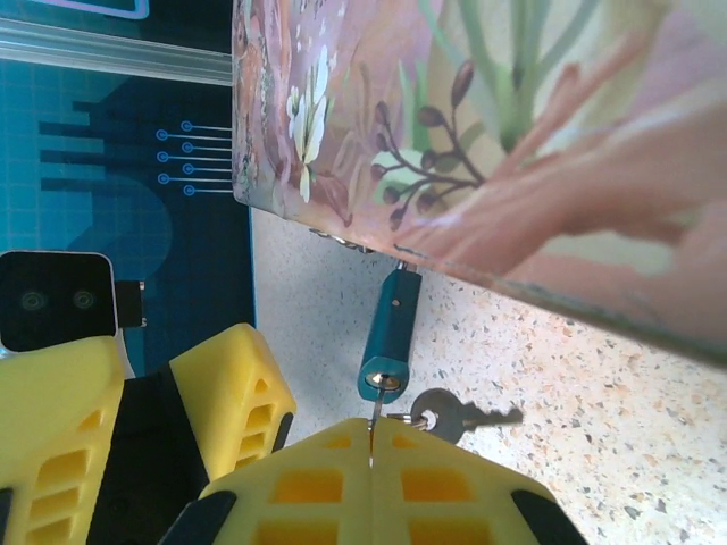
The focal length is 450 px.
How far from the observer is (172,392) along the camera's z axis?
180mm

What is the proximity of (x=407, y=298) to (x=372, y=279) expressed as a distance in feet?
0.583

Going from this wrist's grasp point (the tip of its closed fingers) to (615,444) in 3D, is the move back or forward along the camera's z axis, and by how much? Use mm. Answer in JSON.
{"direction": "forward", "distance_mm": 33}

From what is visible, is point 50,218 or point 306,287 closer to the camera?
point 306,287

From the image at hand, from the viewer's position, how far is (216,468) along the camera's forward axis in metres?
0.155

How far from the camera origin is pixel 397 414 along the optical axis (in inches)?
9.62

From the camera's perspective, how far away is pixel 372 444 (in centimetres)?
7.8

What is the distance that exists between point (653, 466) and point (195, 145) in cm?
78.2

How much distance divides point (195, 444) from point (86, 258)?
0.098 metres

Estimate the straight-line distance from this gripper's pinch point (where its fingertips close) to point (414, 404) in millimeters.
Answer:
140

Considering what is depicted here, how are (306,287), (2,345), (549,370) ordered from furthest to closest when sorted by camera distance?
(306,287) > (2,345) > (549,370)

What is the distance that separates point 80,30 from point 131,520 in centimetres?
77.1

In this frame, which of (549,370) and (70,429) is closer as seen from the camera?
(70,429)

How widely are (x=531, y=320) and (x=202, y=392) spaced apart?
0.392ft

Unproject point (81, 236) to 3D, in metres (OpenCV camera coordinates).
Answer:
(-0.437, -0.062, 0.678)

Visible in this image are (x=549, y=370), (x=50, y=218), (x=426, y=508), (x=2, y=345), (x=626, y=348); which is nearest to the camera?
(x=426, y=508)

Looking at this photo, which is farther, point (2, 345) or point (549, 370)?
point (2, 345)

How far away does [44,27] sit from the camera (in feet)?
2.134

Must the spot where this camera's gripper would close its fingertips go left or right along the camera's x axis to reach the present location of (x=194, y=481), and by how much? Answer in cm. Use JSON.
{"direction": "left", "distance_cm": 6.6}

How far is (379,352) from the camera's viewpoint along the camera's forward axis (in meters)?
0.095

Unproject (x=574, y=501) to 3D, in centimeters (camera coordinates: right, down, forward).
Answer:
(6.6, 7.1, 14.0)

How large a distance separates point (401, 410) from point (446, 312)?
7.4cm

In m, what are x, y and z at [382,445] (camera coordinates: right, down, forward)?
(0.003, 0.029, 0.077)

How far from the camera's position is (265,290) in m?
0.620

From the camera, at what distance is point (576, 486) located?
0.457ft

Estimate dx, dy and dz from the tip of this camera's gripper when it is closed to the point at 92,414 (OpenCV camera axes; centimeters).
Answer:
(-6.6, -0.2, 1.1)

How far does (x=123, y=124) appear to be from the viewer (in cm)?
71.1
